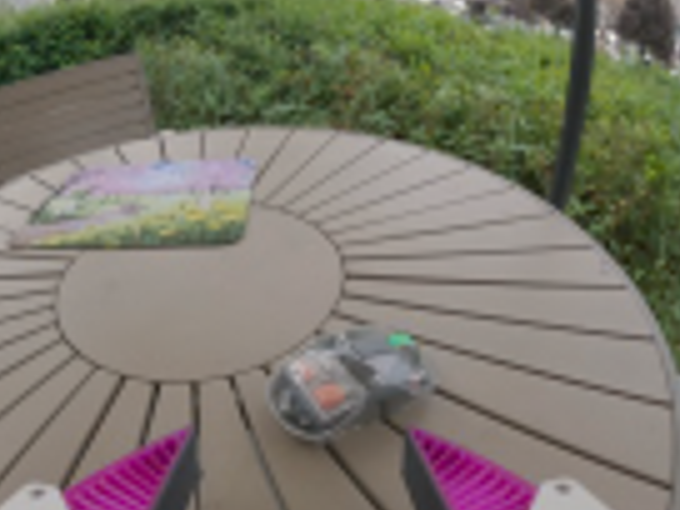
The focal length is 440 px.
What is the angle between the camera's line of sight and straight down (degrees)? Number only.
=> 57
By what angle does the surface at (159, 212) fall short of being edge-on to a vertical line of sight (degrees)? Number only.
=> 89
